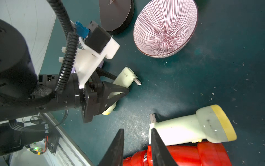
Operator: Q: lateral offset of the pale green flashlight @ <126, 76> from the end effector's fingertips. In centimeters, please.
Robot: Approximately 2.4 cm to the left.
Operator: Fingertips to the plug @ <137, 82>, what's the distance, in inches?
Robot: Distance is 5.6 in.
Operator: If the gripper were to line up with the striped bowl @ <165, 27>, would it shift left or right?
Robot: Right.
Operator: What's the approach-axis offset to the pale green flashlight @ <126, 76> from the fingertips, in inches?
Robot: Roughly 5.4 in ahead of the tips.
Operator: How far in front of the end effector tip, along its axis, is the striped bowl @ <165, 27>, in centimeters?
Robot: Something like 17.7 cm.
